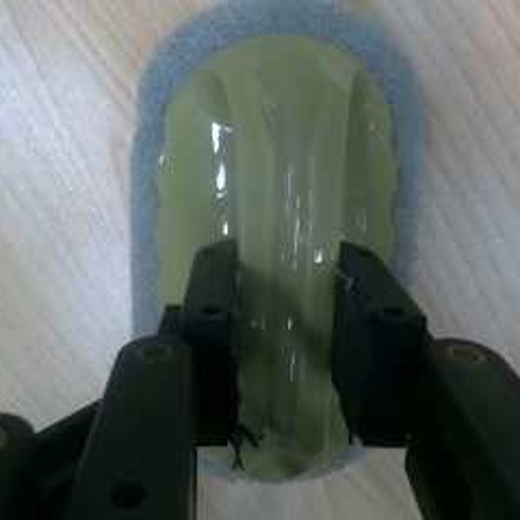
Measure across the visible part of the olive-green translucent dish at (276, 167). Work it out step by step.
True span ~ 8.9 cm
Opposite edges: (276, 35), (276, 479)
Apparent span = 479 - 35 = 444 px
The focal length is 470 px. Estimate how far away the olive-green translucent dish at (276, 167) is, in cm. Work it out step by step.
Depth = focal length * true span / apparent span = 470 * 8.9 / 444 = 9.4 cm
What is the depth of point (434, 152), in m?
0.147
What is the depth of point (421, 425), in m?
0.074
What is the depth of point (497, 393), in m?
0.063
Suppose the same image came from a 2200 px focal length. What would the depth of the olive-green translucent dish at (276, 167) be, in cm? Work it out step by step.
Depth = focal length * true span / apparent span = 2200 * 8.9 / 444 = 44.1 cm
